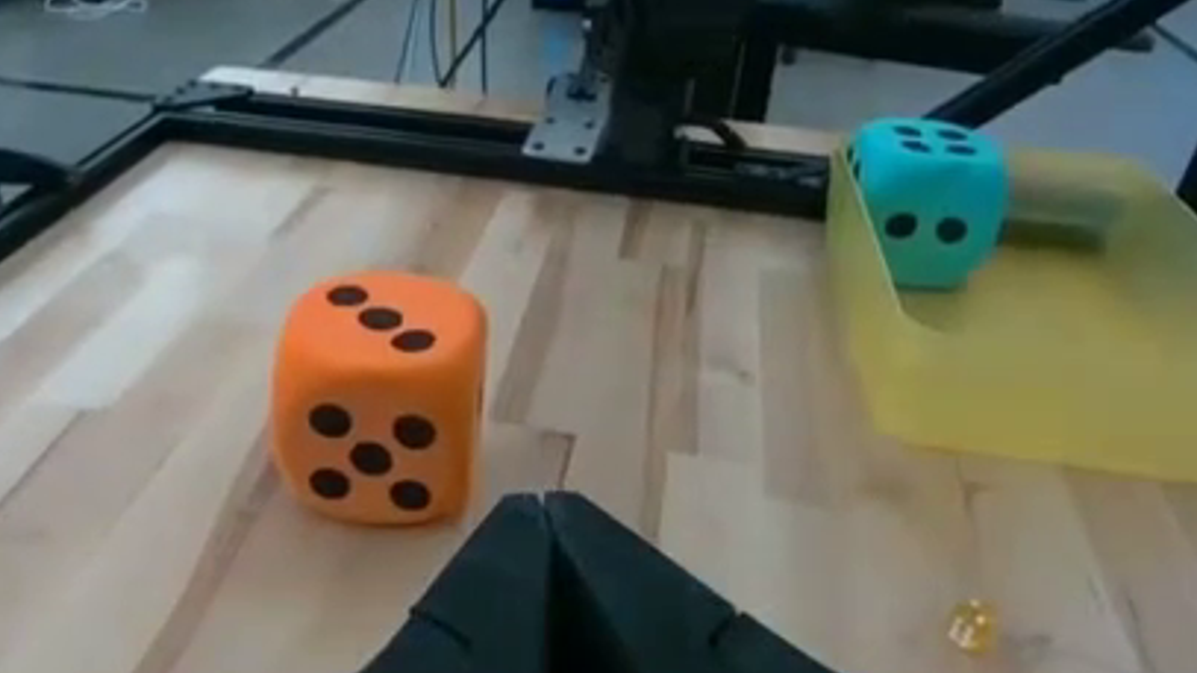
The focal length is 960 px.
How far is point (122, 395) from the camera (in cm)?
47.0
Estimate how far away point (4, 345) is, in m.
0.501
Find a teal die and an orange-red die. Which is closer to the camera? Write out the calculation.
Teal die: pixel (930, 163), depth ≈ 53.2 cm
Orange-red die: pixel (386, 327), depth ≈ 37.9 cm
Depths: 37.9 < 53.2
Closer to the camera: orange-red die
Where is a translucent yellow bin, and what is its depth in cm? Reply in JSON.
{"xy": [1145, 380], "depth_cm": 40.7}
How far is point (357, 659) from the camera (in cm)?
34.3
